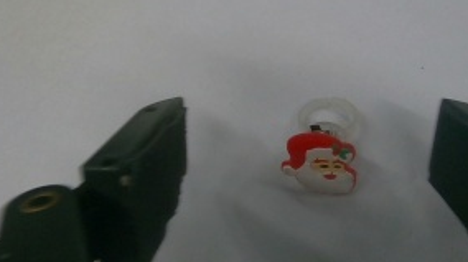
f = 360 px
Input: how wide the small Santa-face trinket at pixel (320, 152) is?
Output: Approx. 0.019 meters.
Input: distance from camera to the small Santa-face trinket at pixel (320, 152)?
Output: Approx. 0.103 meters.
